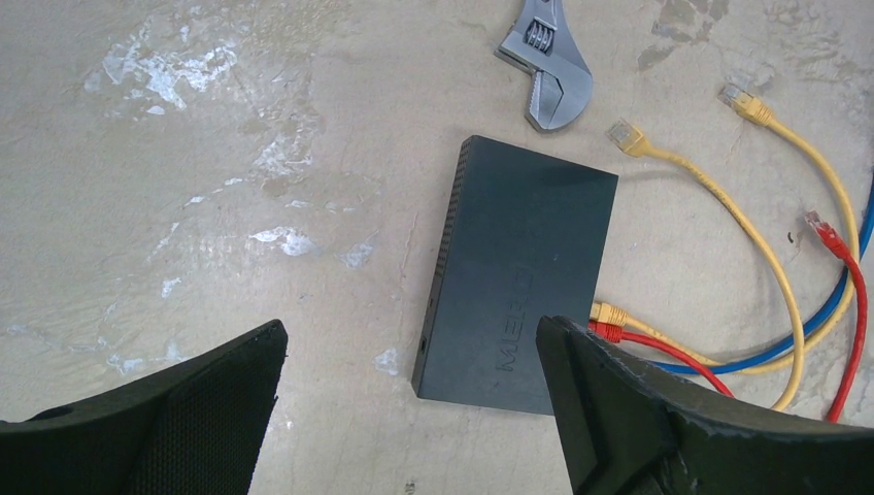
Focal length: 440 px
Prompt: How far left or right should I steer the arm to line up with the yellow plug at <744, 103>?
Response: Right by 22.9 cm

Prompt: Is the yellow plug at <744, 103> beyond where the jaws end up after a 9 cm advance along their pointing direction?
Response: Yes

